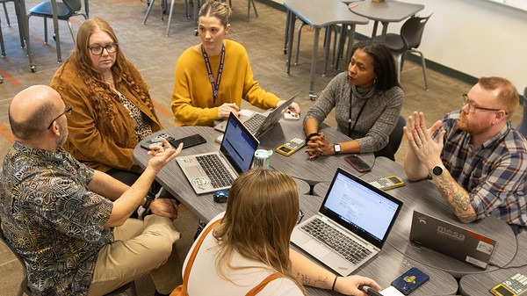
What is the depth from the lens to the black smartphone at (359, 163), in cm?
277.0
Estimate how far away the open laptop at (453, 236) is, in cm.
209.8
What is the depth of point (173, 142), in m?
2.908
